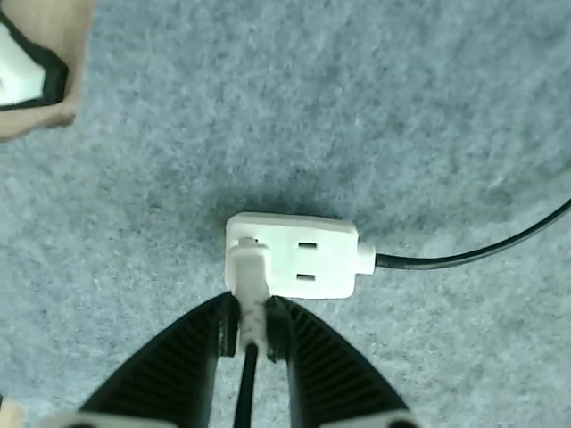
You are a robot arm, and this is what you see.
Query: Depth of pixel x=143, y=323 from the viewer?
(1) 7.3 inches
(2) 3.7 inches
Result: 1
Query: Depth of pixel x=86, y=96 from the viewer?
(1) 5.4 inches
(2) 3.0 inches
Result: 1
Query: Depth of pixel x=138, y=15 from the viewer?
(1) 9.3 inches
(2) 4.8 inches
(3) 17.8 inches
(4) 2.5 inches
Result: 2
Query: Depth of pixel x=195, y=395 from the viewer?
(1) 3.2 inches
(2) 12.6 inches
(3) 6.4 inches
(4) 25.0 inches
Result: 1
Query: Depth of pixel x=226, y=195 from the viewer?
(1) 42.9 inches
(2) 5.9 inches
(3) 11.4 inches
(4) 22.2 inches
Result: 2
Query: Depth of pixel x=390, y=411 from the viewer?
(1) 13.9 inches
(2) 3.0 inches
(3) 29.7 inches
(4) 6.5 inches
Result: 2
